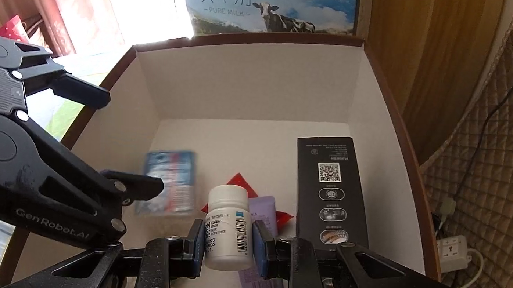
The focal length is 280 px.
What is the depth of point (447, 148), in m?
0.50
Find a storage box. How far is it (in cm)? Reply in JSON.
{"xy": [409, 142], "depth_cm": 14.3}
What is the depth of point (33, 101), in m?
0.47
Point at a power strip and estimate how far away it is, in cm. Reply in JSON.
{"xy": [455, 252], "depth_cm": 36.1}
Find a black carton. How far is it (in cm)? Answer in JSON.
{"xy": [332, 189], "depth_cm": 17.0}
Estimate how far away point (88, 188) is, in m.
0.12
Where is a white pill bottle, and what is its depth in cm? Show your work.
Position in the image: (229, 226)
Opposite edges: (205, 227), (251, 227)
Apparent span = 251 − 205 = 46 px
Actual span ≈ 2.2 cm
Depth = focal length × actual span ÷ apparent span = 280 × 2.2 ÷ 46 = 13.4 cm
